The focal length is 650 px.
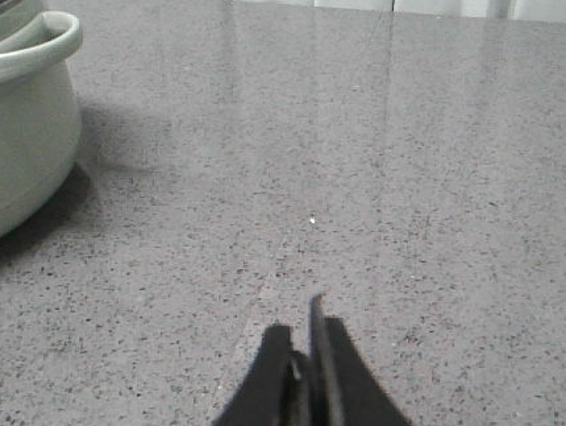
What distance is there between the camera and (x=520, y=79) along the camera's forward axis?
0.57 m

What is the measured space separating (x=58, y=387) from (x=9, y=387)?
0.075 ft

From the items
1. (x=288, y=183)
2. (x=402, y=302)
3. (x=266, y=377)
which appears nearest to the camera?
(x=266, y=377)

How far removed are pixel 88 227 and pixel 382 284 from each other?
0.19 metres

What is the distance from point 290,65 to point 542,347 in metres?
0.37

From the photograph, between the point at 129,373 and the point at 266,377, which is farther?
the point at 129,373

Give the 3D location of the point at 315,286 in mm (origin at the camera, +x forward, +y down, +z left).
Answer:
(359, 41, -18)

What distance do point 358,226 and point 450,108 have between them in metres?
0.18

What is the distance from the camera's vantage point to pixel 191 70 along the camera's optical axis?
60.3cm

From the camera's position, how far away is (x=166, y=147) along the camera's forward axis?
488mm

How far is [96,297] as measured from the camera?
1.169 feet

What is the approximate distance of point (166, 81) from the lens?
1.921 feet

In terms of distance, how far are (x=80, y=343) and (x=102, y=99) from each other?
0.28 meters

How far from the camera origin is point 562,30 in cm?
65.8

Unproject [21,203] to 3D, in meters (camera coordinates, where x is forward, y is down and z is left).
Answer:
(0.376, -0.005, 0.150)

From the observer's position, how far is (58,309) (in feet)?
1.15

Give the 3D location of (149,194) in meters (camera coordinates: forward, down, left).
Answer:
(0.436, -0.012, 0.089)

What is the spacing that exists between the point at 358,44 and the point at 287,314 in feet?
1.25

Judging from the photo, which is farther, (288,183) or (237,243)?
(288,183)

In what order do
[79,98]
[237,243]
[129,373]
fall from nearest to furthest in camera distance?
[129,373] < [237,243] < [79,98]

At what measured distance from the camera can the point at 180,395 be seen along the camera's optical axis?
0.30 m

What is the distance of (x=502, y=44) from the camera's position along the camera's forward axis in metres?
0.64

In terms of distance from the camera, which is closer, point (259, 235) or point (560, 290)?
point (560, 290)
